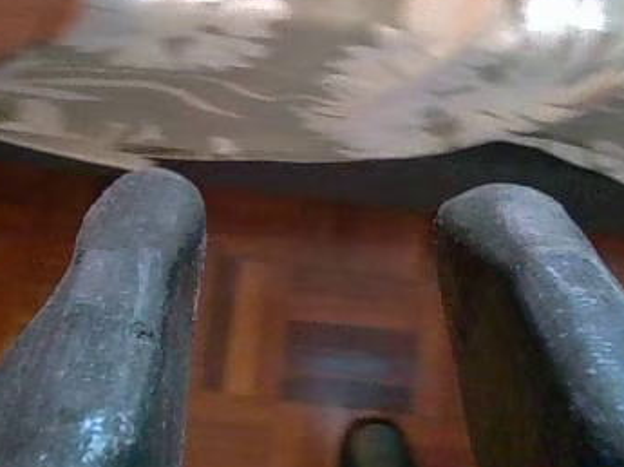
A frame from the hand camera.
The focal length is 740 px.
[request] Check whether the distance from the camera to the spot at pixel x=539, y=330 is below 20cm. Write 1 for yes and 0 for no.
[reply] 1
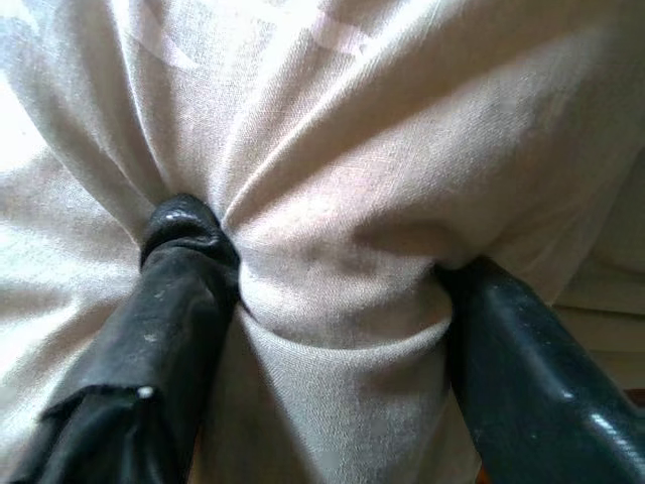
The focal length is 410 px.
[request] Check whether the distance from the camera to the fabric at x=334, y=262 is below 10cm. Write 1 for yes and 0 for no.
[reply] 1
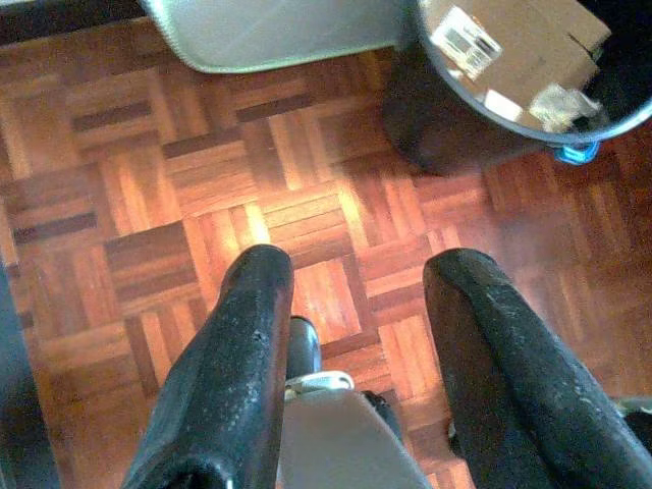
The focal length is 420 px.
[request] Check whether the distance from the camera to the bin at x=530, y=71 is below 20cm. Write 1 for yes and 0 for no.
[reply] 0
